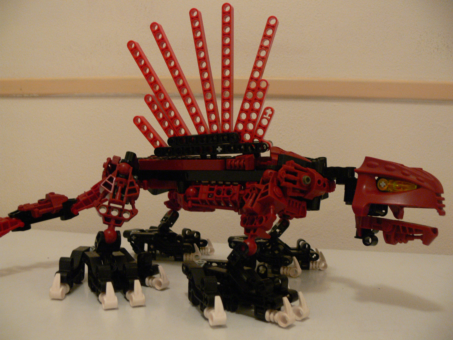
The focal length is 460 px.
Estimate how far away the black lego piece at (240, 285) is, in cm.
28.4
